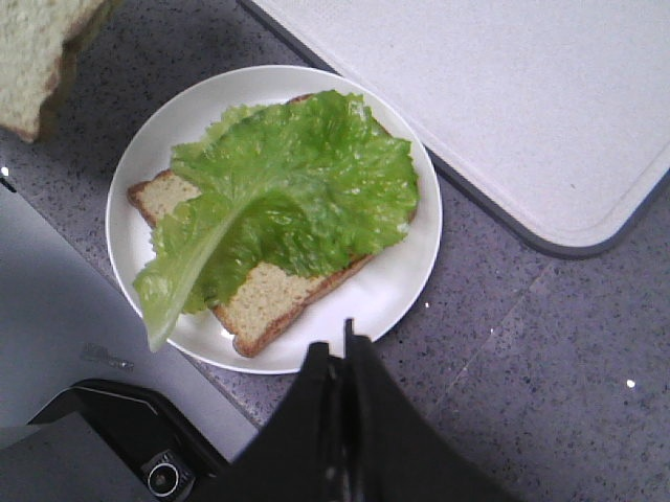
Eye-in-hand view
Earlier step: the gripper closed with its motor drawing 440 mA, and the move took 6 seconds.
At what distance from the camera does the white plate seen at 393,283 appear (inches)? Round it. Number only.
11
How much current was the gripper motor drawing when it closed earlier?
The gripper motor was drawing 440 mA.
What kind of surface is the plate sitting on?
It's sitting on a dark grey, speckled countertop.
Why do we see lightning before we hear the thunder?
Light travels much faster than sound, so the flash reaches us first.
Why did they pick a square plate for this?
The plate is round, not square.
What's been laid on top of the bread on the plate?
A green lettuce leaf
